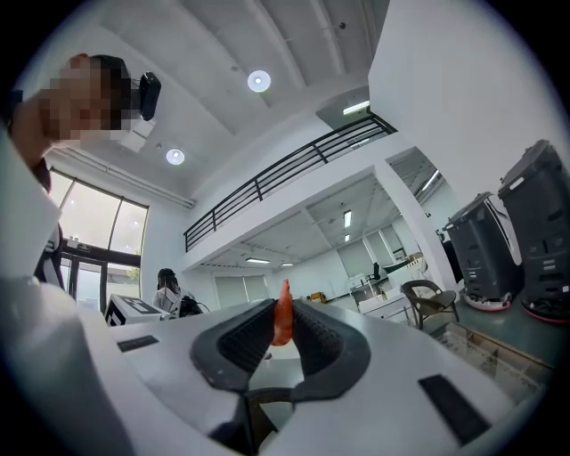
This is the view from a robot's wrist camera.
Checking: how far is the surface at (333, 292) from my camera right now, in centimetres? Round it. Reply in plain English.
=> The estimated depth of the surface at (333, 292) from the camera is 574cm.
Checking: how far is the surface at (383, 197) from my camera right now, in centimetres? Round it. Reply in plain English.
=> The estimated depth of the surface at (383, 197) from the camera is 336cm.
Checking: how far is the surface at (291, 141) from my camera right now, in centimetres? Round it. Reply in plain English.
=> The estimated depth of the surface at (291, 141) from the camera is 290cm.
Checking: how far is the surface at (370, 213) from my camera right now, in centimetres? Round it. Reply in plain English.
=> The estimated depth of the surface at (370, 213) from the camera is 407cm.
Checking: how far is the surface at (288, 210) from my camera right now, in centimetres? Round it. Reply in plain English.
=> The estimated depth of the surface at (288, 210) from the camera is 224cm.
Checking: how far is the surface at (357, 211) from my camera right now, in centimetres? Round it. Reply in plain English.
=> The estimated depth of the surface at (357, 211) from the camera is 368cm.
